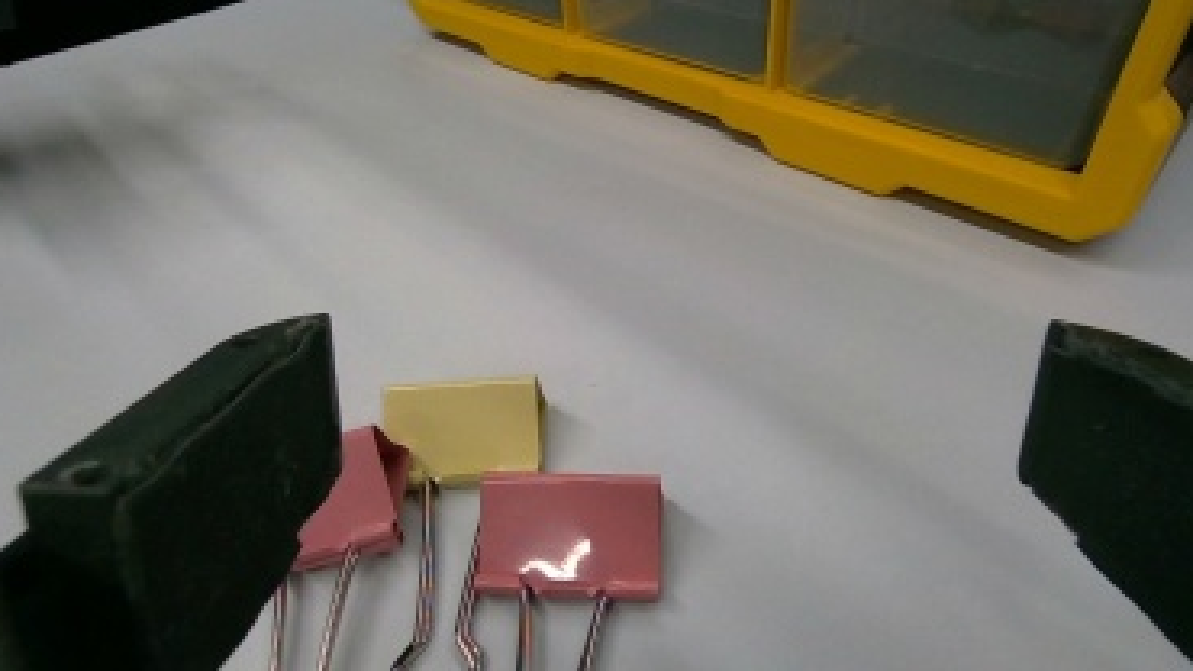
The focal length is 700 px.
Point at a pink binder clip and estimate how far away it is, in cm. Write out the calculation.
Position in the image: (569, 524)
Edge pixels: (475, 572), (659, 572)
Apparent span = 659 − 475 = 184 px
Physical span ≈ 4.1 cm
Distance = focal length × physical span ÷ apparent span = 700 × 4.1 ÷ 184 = 15.6 cm
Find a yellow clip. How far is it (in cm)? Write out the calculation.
Position in the image: (465, 420)
Edge pixels: (462, 381), (468, 481)
Apparent span = √((468 − 462)² + (481 − 381)²) = 100 px
Physical span ≈ 2.6 cm
Distance = focal length × physical span ÷ apparent span = 700 × 2.6 ÷ 100 = 18.2 cm
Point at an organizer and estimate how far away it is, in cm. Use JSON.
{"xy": [930, 37], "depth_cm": 24.0}
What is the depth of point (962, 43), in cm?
23.4
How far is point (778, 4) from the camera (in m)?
0.268
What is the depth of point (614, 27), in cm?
33.9
